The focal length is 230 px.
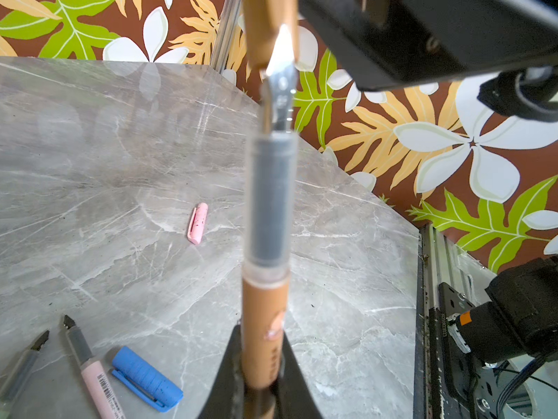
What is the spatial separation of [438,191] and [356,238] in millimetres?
297

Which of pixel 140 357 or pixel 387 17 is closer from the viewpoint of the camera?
pixel 387 17

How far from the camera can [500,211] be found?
55.9cm

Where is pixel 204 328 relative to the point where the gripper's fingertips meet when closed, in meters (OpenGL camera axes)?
(-0.062, -0.056, -0.126)

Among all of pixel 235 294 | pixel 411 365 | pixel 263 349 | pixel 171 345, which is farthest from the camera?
pixel 411 365

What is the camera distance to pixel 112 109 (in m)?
0.35

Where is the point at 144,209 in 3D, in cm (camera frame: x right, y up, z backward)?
(-16.2, 0.0, -26.8)

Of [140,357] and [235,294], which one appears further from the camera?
[235,294]

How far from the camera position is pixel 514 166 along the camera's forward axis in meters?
0.52

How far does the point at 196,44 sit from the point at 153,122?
354 mm

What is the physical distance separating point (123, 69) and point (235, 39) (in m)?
0.35

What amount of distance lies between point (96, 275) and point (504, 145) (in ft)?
2.32

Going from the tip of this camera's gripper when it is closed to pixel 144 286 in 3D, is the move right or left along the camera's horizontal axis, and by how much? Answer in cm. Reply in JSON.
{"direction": "left", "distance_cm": 12.0}

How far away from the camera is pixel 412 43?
0.09m

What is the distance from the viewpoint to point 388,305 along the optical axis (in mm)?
368

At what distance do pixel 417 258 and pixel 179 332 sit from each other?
466mm

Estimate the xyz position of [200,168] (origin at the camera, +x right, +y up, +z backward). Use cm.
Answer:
(-12.8, 6.2, -36.4)

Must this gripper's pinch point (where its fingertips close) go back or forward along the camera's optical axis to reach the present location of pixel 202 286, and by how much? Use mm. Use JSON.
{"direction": "forward", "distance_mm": 150}

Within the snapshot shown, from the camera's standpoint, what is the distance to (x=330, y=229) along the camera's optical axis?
1.384 ft

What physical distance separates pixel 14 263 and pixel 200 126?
33.3 centimetres

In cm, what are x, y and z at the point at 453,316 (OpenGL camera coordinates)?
(26.8, -15.6, -39.5)

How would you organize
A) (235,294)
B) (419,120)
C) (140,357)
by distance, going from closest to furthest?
1. (140,357)
2. (235,294)
3. (419,120)

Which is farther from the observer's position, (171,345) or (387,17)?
(171,345)

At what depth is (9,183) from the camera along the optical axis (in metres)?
0.21

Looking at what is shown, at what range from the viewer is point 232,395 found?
0.203 feet

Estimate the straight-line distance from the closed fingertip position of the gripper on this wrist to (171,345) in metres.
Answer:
0.15

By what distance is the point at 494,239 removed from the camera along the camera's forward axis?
58.6 centimetres
